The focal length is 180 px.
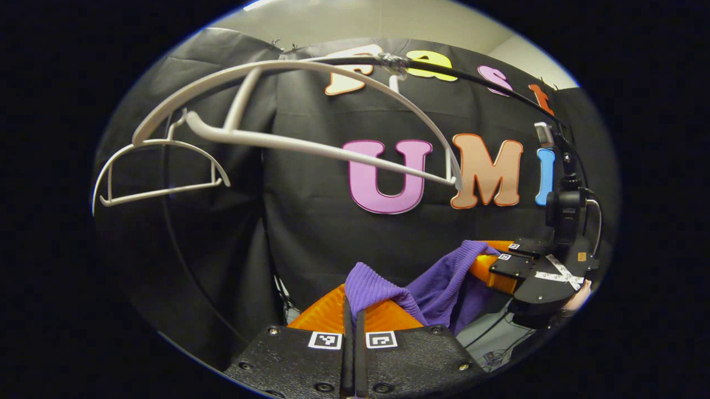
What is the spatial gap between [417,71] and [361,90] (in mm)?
256

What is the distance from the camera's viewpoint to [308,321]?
0.247 feet

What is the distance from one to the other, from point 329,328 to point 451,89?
80.1 cm

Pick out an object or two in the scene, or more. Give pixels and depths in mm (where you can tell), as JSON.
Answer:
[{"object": "large white plastic hanger", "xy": [310, 105]}, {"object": "black curved rail", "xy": [498, 83]}, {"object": "purple ribbed knit garment", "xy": [439, 280]}, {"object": "black cloth wall", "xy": [310, 233], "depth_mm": 624}]

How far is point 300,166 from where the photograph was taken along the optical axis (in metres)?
0.62

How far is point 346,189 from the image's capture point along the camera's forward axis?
0.59 metres

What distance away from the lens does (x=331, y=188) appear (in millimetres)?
602

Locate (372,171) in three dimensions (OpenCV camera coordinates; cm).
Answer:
(5.8, -10.6, 57.7)

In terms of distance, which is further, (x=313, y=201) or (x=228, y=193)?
(x=313, y=201)

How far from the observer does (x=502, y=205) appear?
0.47 metres

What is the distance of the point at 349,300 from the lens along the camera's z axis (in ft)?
0.33

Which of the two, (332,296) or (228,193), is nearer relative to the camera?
(332,296)

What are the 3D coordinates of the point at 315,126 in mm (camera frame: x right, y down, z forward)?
(-148, -314, 612)

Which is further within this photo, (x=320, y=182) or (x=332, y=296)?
(x=320, y=182)

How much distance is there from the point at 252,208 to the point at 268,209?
0.08 metres

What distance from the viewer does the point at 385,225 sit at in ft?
1.87

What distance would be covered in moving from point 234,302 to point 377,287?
615 mm

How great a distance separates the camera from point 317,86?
0.59m
